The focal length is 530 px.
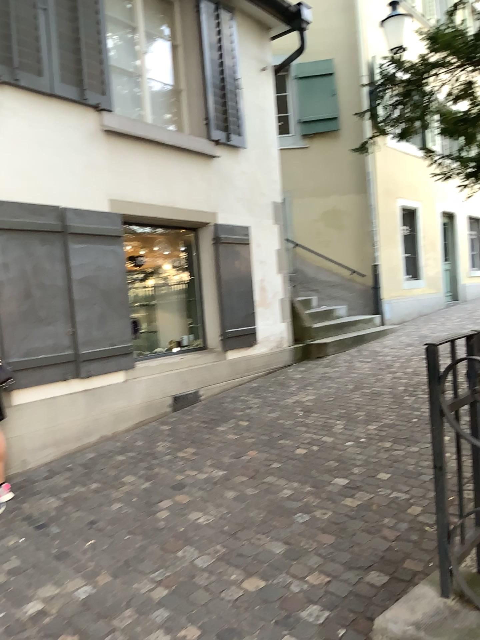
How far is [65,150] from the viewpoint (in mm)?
4523

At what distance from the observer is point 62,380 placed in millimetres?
4406

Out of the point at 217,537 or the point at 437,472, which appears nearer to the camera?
the point at 437,472

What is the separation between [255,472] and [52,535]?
1.34 meters

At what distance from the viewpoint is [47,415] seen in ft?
14.0

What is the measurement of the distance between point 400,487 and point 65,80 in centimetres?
411

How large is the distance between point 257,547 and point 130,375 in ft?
8.47

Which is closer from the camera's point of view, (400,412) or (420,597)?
(420,597)

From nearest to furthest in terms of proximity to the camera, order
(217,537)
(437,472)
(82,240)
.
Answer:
1. (437,472)
2. (217,537)
3. (82,240)

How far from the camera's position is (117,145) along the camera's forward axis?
493 cm

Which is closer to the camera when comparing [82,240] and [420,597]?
[420,597]

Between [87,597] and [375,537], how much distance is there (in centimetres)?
142

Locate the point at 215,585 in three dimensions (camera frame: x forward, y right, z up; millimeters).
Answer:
(2438, -119, -1221)

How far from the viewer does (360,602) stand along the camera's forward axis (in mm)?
2219

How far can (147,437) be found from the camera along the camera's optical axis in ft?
15.1

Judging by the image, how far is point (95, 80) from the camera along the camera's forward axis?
4.73 m

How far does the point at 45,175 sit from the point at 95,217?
537 millimetres

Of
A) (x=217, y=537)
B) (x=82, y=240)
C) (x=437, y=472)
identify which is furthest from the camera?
(x=82, y=240)

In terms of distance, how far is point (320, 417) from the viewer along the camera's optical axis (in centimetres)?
468

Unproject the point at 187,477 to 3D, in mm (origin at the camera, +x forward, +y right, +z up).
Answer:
(3686, -370, -1103)

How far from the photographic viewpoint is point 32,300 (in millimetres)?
4195

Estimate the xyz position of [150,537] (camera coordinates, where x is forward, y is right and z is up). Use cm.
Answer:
(291, -50, -120)

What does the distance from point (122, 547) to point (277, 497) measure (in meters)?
0.96
